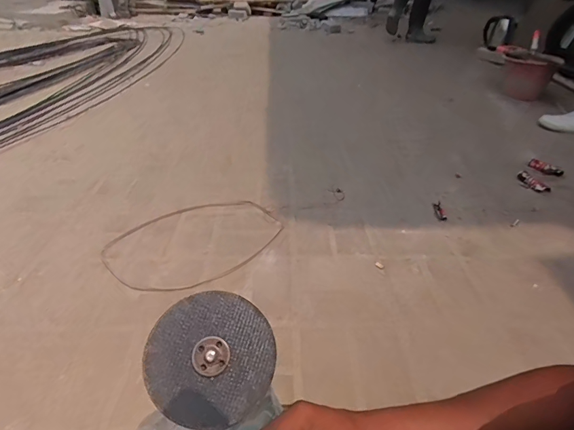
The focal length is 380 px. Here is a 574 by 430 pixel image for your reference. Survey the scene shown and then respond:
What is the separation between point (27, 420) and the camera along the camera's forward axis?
65.1 centimetres

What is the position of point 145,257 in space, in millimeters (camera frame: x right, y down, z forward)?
(-372, 112, 1006)

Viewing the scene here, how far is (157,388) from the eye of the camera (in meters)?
0.29

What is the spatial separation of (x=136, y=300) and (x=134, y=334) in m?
0.10

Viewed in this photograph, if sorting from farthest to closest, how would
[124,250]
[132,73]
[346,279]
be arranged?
[132,73] > [124,250] > [346,279]

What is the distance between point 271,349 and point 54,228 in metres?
1.01

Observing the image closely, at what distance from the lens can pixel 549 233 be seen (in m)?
1.03

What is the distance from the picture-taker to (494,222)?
107.2 cm

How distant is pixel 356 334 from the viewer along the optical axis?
789 millimetres

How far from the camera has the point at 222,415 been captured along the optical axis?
0.29 metres

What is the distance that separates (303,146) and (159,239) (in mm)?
899

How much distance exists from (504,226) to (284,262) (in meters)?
0.64

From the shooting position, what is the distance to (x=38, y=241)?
104.5 centimetres

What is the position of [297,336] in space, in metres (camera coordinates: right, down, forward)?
(0.022, 0.248, 0.771)

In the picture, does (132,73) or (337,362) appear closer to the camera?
(337,362)

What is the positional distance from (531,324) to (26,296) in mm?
1117

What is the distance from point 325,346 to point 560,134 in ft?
4.69

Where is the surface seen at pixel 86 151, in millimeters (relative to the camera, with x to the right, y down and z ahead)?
(-770, -244, 1479)

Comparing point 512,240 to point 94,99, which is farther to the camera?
point 94,99

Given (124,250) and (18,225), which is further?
(18,225)

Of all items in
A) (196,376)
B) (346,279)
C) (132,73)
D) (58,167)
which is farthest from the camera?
(132,73)

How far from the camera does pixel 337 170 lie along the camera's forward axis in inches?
67.37

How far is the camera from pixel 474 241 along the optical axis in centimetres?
103.8
